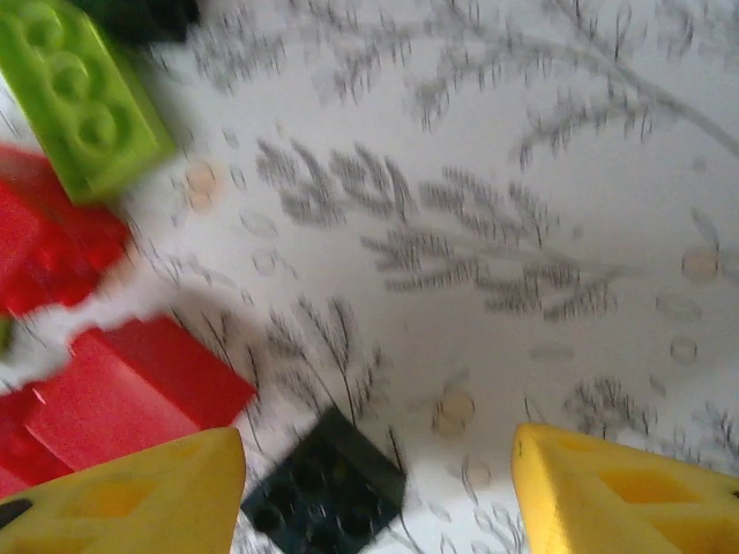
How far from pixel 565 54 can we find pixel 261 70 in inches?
3.32

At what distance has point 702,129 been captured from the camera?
0.114m

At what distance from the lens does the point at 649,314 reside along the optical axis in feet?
0.387

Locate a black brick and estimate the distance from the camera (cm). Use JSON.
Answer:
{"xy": [329, 491], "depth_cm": 11.4}

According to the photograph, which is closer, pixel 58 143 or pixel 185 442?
pixel 185 442

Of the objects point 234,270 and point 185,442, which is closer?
point 185,442

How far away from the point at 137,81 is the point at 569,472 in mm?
145

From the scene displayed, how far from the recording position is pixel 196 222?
13.5cm

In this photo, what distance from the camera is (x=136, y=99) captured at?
4.83 inches

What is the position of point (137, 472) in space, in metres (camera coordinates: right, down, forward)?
(-0.037, 0.031, 0.071)

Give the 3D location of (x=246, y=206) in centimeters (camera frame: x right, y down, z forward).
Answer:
(-3.7, -2.1, 13.3)

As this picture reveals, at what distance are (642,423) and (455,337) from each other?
0.178 ft

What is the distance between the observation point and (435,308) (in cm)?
12.6

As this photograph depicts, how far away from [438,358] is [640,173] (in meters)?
0.072

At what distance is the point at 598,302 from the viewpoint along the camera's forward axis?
0.393ft

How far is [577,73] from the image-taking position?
0.118 meters

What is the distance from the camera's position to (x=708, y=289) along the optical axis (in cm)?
11.5
